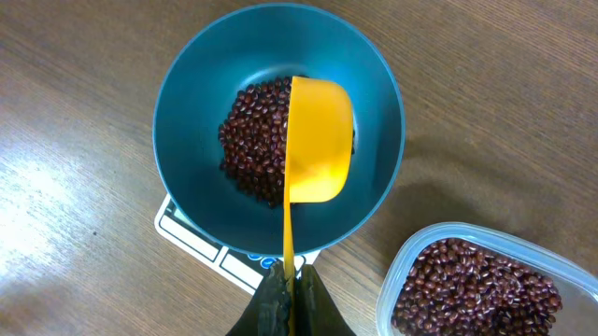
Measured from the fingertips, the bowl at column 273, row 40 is 19 cm away.
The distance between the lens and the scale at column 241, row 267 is 29 cm.
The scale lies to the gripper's left.
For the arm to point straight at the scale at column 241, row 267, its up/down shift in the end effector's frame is 14 cm down.
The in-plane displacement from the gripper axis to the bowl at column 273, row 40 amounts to 2 cm left and 6 cm up.
